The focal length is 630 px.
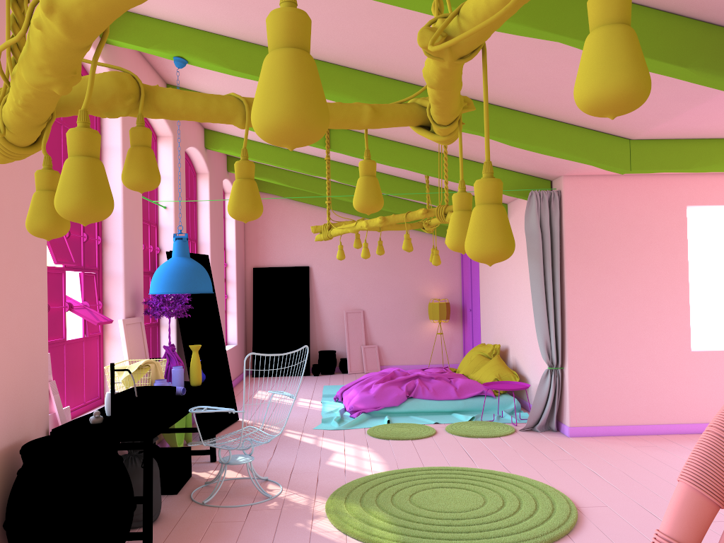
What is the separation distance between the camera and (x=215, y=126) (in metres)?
8.96

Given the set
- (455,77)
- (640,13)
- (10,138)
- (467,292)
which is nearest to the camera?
(455,77)

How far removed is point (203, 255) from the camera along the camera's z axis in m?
8.19

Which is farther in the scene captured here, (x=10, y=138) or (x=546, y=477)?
(x=546, y=477)

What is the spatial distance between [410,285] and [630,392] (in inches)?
253

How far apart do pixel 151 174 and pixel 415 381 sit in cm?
727

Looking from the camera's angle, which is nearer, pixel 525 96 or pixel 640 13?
pixel 640 13

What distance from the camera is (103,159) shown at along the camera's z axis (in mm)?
5737

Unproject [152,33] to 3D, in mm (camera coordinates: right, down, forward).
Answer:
(-1754, -2051, 5245)

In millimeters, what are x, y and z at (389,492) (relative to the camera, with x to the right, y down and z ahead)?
(226, 1726, 5064)

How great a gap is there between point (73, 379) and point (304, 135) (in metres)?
4.99

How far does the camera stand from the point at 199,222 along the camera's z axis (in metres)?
9.56

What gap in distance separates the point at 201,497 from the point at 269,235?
8.23m

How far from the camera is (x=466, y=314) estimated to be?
1274 centimetres

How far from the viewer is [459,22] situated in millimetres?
1202

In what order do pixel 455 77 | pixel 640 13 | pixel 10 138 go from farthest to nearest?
1. pixel 640 13
2. pixel 10 138
3. pixel 455 77

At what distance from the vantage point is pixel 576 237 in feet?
23.1

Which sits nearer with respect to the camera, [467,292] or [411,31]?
[411,31]

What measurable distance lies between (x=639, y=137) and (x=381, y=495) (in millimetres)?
3663

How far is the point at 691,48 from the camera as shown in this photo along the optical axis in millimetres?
3317

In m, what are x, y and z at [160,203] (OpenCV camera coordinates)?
(-2.42, -0.90, 7.51)

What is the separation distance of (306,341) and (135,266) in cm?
682

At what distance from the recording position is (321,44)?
16.2ft
